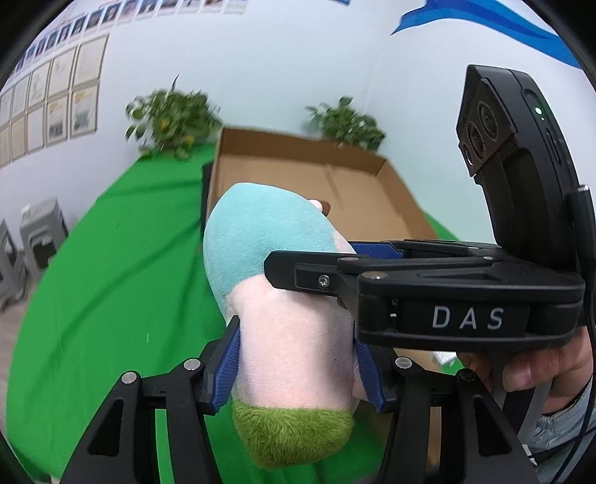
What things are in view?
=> Plush toy, cardboard box, two plants, green tablecloth, grippers, a hand, stools, framed papers on the wall.
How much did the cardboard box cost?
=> Can't tell from the photo.
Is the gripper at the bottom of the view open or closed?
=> It is partly open, with its jaws on either side of the soft toy.
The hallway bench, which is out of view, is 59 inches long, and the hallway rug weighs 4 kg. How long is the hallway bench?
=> 59 inches
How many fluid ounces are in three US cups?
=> There are 24 US fluid ounces in three US cups.
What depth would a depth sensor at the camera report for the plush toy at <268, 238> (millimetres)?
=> ~138 mm.
